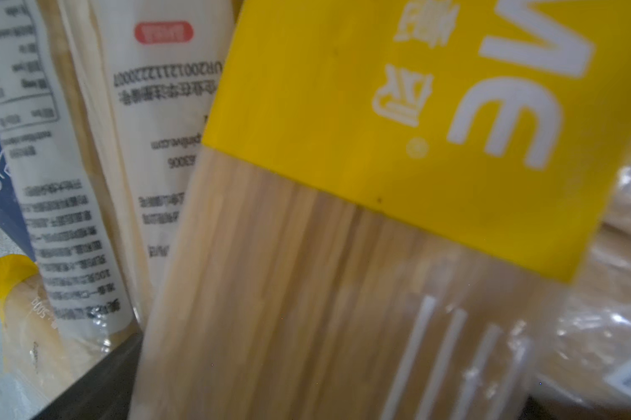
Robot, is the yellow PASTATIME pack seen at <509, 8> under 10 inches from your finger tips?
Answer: yes
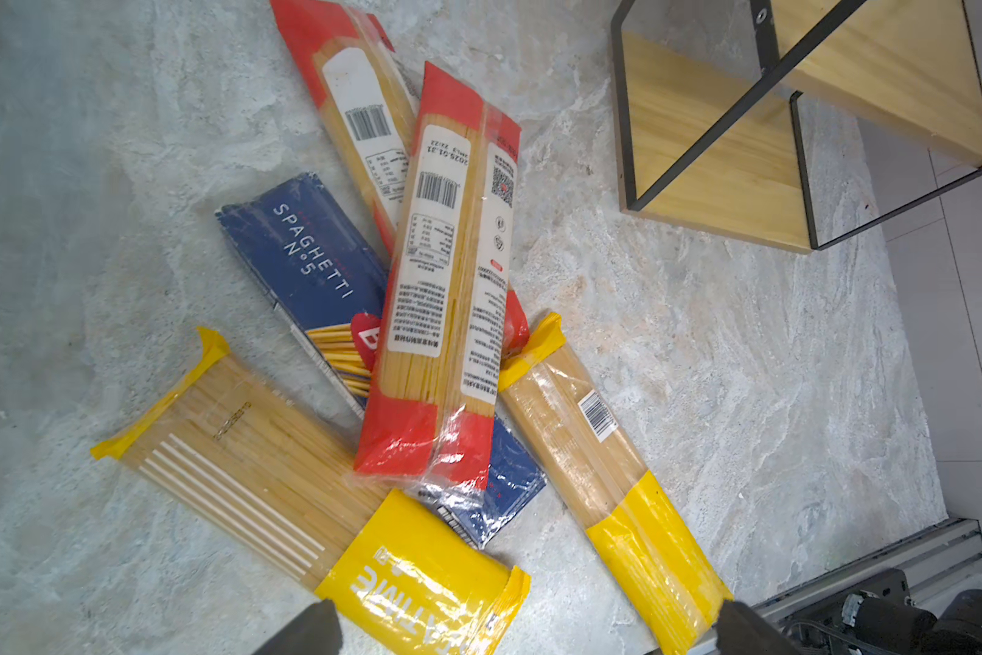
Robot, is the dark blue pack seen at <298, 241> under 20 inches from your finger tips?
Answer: yes
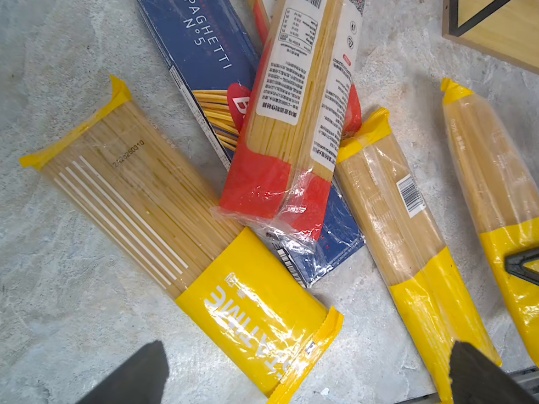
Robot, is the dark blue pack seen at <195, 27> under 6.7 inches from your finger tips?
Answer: no
